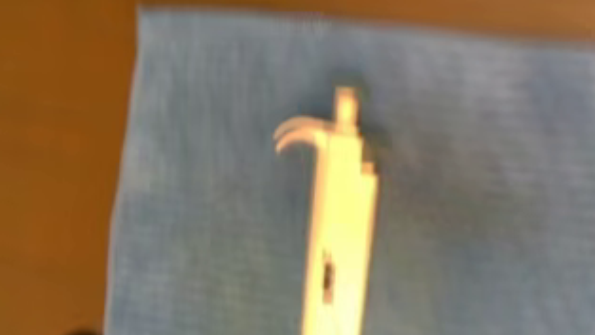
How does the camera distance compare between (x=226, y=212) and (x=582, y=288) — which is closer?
(x=582, y=288)

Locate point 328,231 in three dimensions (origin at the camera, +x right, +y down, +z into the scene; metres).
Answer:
(0.017, 0.032, 0.312)

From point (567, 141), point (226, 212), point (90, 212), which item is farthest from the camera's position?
point (90, 212)

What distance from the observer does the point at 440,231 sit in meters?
0.317

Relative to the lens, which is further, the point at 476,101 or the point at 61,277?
the point at 61,277

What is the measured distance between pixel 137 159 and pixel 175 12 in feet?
0.288

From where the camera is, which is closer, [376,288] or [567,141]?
[567,141]

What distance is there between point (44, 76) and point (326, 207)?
0.197m

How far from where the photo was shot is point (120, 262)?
0.380 metres

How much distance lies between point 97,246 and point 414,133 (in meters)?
0.201

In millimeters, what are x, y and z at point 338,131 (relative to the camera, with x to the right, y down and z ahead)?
(21, -18, 310)

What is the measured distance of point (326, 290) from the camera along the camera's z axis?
31.6cm

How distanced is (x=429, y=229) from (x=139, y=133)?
0.175 meters

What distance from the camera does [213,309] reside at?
362mm

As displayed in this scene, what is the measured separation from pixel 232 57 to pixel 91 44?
8.9 cm

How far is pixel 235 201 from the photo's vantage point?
1.158 feet

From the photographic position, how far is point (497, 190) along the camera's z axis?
1.004ft

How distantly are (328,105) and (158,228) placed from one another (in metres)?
0.124

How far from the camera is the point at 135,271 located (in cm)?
37.7

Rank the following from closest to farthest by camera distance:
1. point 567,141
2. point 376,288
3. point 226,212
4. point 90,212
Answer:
point 567,141, point 376,288, point 226,212, point 90,212

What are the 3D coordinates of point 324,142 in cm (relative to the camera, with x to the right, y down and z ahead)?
(1.5, -1.2, 30.9)

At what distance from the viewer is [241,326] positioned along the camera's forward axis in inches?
14.08

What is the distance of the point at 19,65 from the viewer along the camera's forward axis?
15.44 inches
